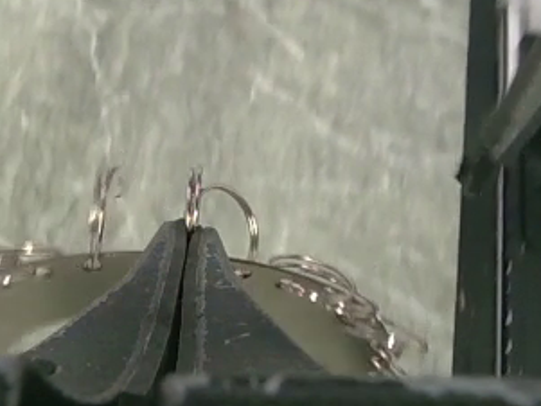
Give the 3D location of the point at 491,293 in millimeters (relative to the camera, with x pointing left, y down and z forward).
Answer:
(-160, 65, 530)

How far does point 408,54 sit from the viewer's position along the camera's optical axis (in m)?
0.61

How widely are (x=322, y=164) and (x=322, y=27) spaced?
135 millimetres

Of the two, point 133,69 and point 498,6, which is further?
point 498,6

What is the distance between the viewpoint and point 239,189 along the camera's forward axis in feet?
1.80

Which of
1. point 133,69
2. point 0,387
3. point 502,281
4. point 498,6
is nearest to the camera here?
point 0,387

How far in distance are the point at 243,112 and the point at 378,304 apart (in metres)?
0.19

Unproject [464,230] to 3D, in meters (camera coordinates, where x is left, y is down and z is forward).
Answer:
(-0.146, 0.020, 0.548)

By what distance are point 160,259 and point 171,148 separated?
0.45m

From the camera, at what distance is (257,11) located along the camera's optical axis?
2.034ft

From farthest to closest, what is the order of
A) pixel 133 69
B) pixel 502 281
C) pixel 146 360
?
pixel 133 69 → pixel 502 281 → pixel 146 360

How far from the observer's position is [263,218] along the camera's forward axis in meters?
0.54

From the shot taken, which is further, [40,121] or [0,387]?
[40,121]

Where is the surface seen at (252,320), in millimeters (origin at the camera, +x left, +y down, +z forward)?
(3, 15, 94)

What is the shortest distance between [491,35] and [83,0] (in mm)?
365

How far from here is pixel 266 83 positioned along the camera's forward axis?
0.59 metres

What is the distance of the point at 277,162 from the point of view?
56.0cm

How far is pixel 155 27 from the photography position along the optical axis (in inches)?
23.93

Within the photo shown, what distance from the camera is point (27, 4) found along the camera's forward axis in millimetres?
613

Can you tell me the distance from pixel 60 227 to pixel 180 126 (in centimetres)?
12.5

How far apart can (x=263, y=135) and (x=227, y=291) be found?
0.47 m

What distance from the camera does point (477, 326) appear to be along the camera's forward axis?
0.52m
